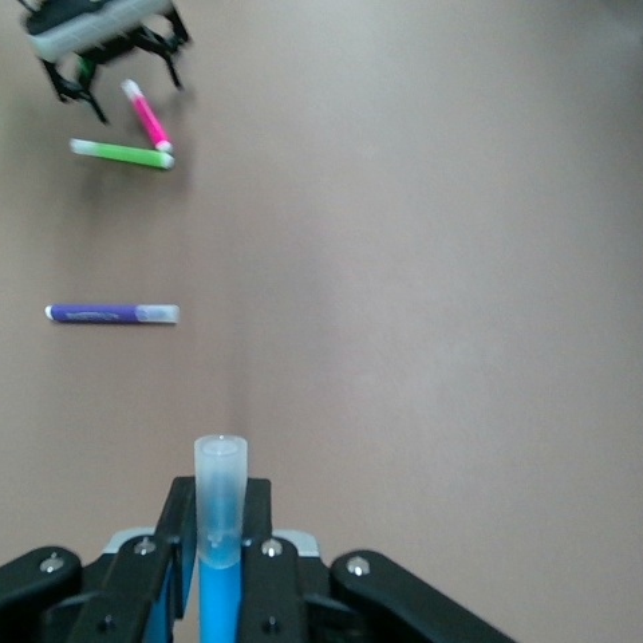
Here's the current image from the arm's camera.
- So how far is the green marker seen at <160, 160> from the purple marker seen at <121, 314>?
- My estimate is 18.4 cm.
